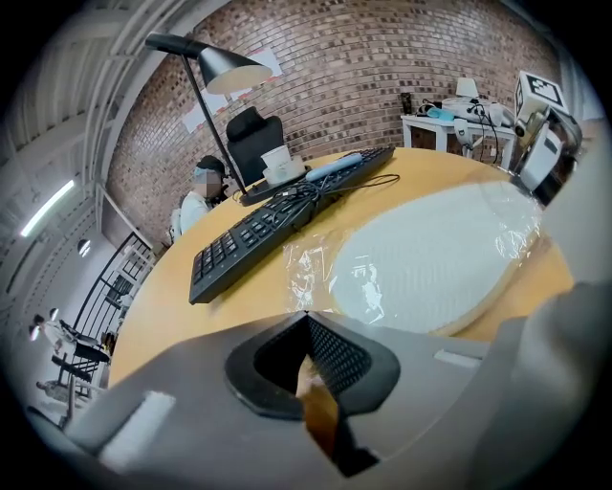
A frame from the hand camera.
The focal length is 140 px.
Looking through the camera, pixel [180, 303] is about 18.6 cm away.
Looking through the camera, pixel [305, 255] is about 16.6 cm away.
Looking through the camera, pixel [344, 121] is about 102.7 cm away.
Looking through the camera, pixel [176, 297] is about 20.3 cm away.
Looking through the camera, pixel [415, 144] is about 104.7 cm away.
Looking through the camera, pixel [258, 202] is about 34.8 cm away.
